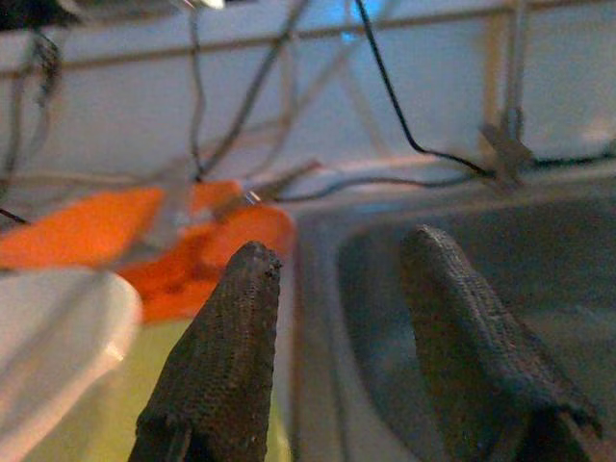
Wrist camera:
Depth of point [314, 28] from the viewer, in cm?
44.0 cm
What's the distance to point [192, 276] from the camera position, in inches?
13.0 in
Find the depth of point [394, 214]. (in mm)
445 mm
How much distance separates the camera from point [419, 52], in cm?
46.7 cm
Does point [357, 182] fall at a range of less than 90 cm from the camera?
yes
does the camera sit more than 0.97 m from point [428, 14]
no
